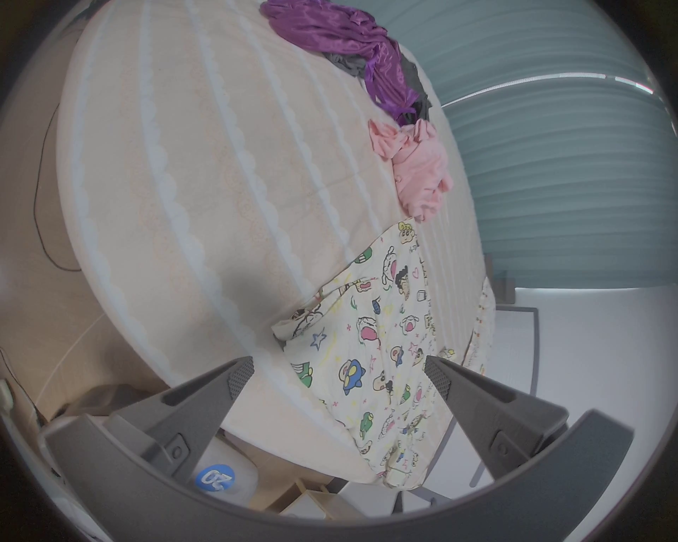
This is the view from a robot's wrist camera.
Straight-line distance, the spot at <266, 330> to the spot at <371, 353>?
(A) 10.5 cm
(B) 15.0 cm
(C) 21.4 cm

B

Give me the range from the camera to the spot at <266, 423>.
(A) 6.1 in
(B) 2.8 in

A

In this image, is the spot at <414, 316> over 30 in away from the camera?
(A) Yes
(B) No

B

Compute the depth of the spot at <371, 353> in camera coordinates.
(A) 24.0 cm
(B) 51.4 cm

A

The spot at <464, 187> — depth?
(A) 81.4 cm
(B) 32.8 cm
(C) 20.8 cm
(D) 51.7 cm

A

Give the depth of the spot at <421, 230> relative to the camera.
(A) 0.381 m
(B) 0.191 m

A

